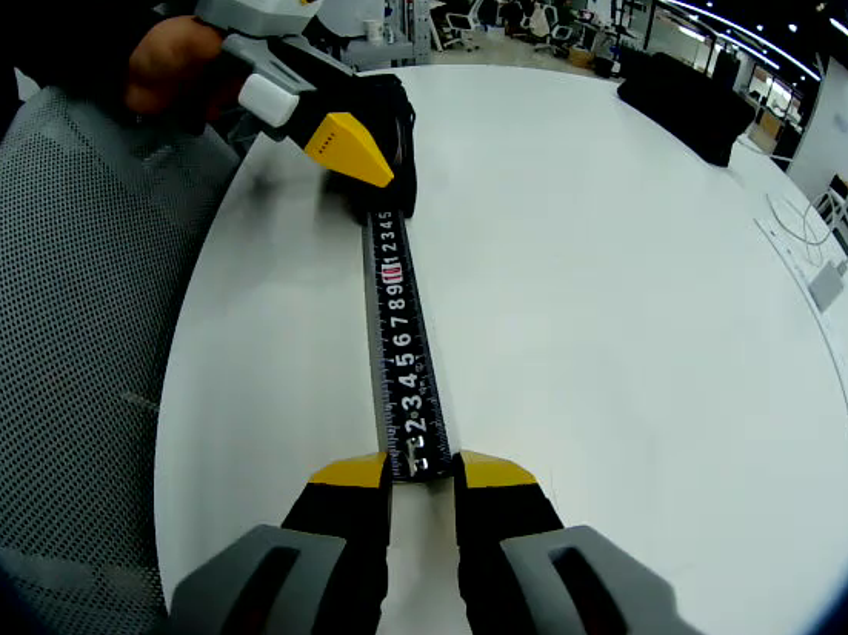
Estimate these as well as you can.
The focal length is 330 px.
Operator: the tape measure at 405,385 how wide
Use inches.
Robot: 1.0 inches
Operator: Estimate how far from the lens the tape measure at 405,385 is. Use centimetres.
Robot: 13.1 centimetres
